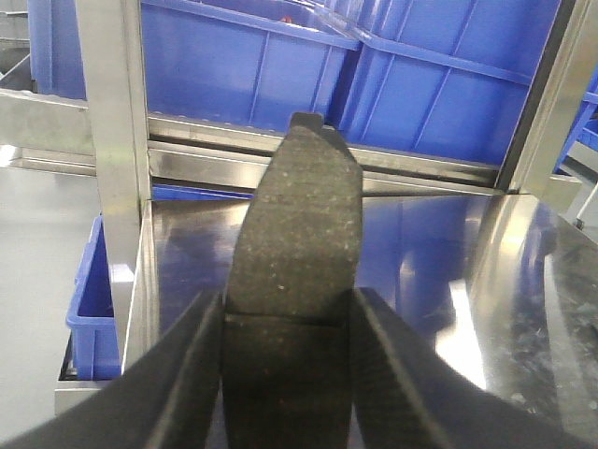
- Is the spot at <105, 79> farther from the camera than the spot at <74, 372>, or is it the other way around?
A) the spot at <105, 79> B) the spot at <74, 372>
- B
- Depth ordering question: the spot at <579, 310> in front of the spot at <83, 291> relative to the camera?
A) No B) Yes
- B
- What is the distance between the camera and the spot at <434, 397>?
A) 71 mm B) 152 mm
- A
